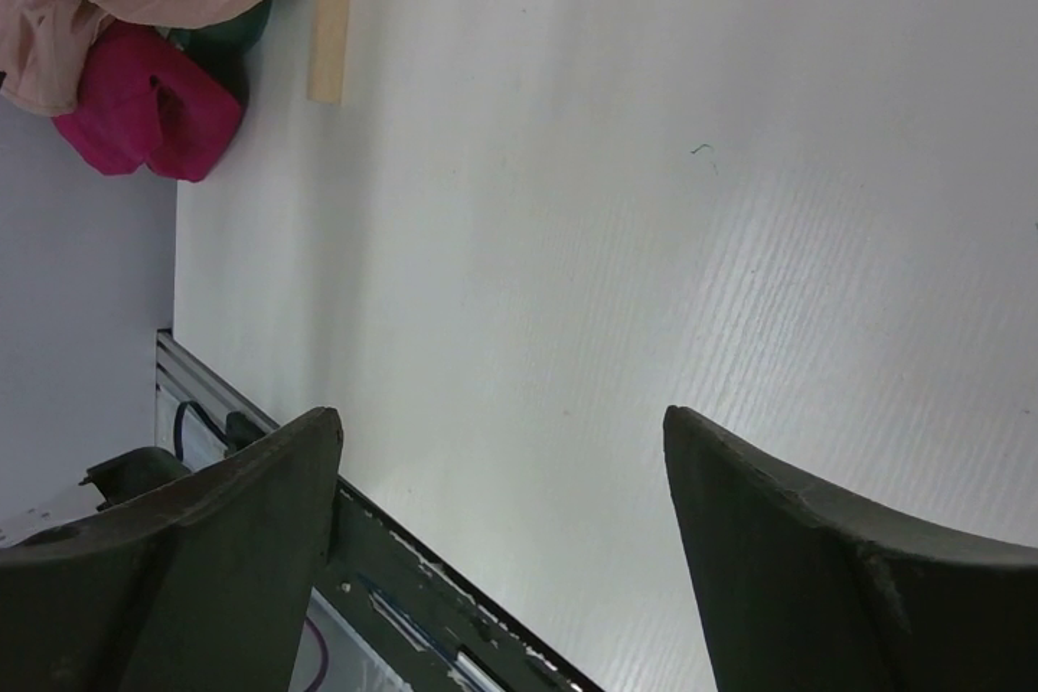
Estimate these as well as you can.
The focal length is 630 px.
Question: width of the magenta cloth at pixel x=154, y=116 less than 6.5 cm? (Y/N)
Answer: N

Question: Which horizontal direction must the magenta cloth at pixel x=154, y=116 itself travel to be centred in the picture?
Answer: right

